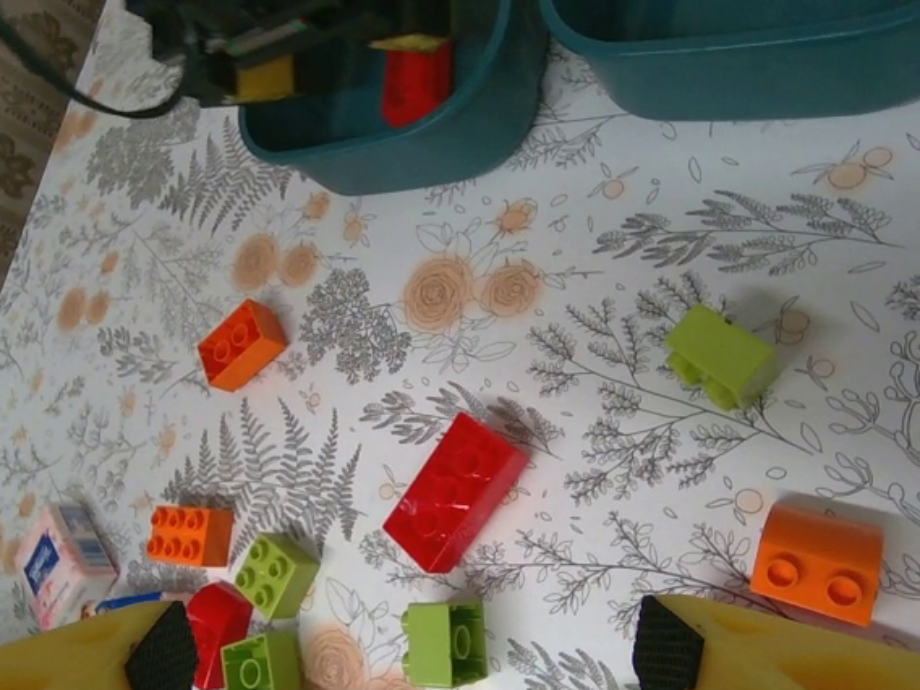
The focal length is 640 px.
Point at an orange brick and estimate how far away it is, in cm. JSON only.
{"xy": [818, 561], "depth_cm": 19.0}
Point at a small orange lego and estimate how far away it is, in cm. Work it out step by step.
Location: (247, 339)
Edge pixels: (206, 376), (276, 316)
Size in the image = sqrt((276 - 206)**2 + (376 - 316)**2) = 92 px
Actual size ~ 5.5 cm
Depth = focal length * actual size / size in the image = 640 * 5.5 / 92 = 38.3 cm
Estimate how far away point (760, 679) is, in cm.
6.5
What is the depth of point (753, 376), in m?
0.213
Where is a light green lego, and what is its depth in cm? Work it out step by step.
Location: (721, 355)
Edge pixels: (676, 327), (764, 390)
Size in the image = sqrt((764 - 676)**2 + (390 - 327)**2) = 108 px
Actual size ~ 3.9 cm
Depth = focal length * actual size / size in the image = 640 * 3.9 / 108 = 23.1 cm
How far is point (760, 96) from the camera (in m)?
0.235
